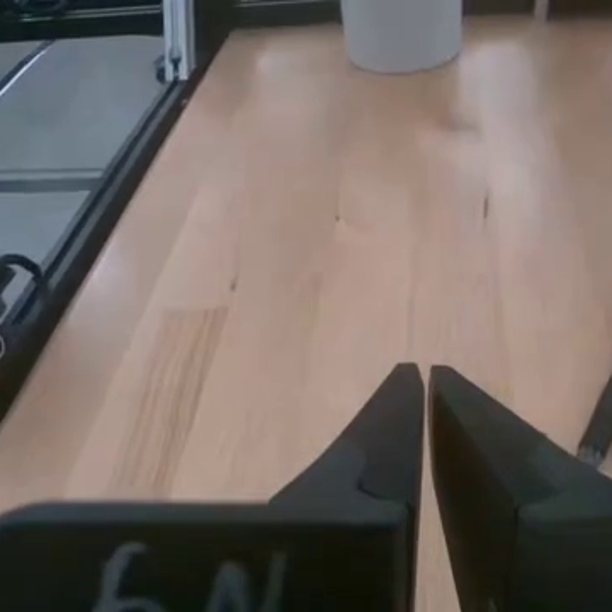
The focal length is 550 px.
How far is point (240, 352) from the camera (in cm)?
27.1
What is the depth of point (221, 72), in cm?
48.6
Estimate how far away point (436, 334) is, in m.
0.27
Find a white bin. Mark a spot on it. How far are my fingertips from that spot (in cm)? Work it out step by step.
Where the fingertips would meet: at (428, 398), depth ≈ 10.9 cm
White bin: at (402, 33), depth ≈ 43.4 cm
Ahead = object depth - fingertip depth = 43.4 - 10.9 = 32.5 cm
Right of the fingertips ≈ 1.0 cm
Down from the fingertips ≈ -23.5 cm
Total distance = √(ahead² + right² + down²) = √(32.5² + 1.0² + (-23.5)²) = 40.1 cm
